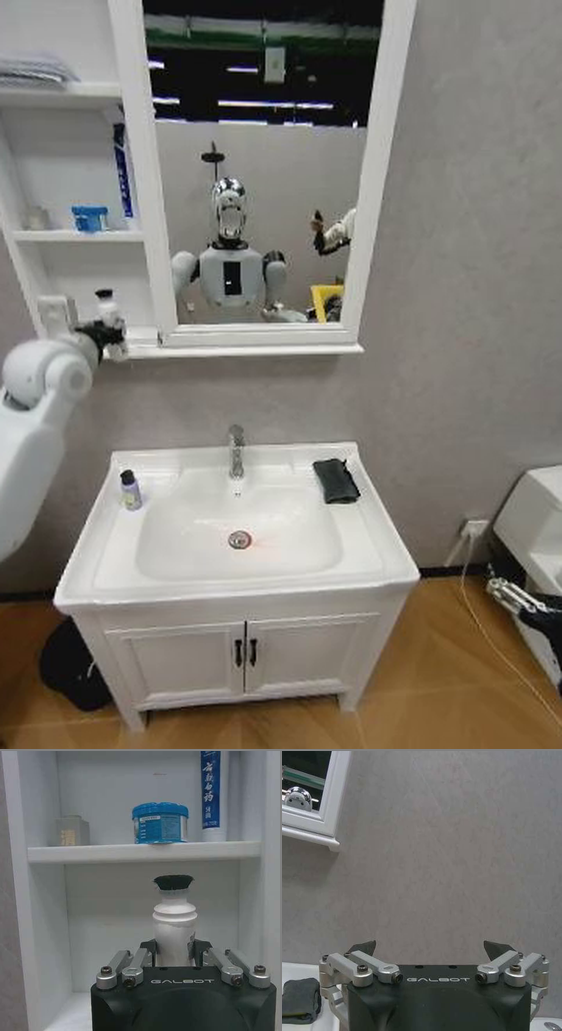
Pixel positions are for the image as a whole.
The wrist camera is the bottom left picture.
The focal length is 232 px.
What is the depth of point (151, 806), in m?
0.24
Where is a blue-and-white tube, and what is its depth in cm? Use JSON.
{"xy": [211, 795], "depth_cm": 30.3}
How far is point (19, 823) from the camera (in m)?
0.25
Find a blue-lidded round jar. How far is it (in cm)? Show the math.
Position in the image: (160, 823)
Opposite edges: (134, 823), (187, 823)
Apparent span = 187 - 134 = 53 px
Real span ≈ 5.8 cm
Distance = focal length * real span / apparent span = 232 * 5.8 / 53 = 25.4 cm
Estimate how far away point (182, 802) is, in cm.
32.6
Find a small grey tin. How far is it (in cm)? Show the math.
Position in the image: (72, 831)
Opposite edges: (57, 830), (89, 830)
Apparent span = 89 - 57 = 32 px
Real span ≈ 4.1 cm
Distance = focal length * real span / apparent span = 232 * 4.1 / 32 = 29.7 cm
